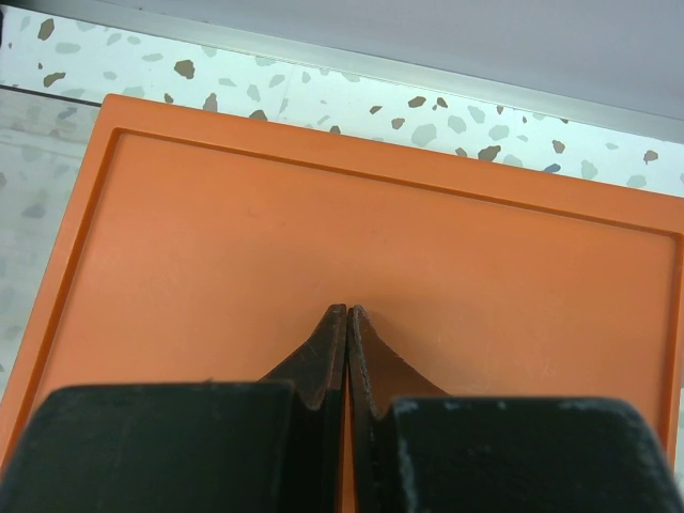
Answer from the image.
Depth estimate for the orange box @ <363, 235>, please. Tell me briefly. Around 15.6cm.
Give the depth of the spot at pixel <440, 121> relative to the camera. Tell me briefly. About 31.8cm from the camera.
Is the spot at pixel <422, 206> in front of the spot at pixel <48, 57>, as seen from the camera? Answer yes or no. Yes.
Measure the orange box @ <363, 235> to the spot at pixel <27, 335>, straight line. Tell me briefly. I'd say 12.9cm.
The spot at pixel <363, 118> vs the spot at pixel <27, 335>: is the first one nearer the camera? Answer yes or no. No.
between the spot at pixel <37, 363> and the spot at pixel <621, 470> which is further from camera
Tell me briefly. I think the spot at pixel <37, 363>.
